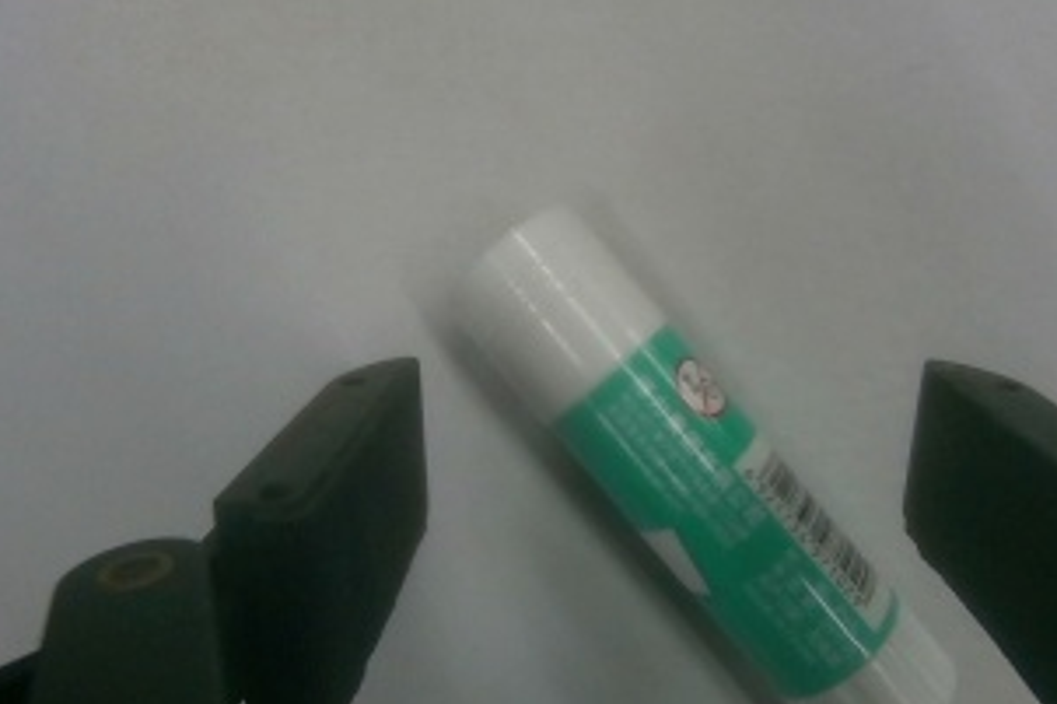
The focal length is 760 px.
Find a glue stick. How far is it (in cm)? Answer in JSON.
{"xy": [575, 334], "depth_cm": 11.0}
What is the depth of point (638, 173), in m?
0.142
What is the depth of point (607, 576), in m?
0.133
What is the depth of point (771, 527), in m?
0.110
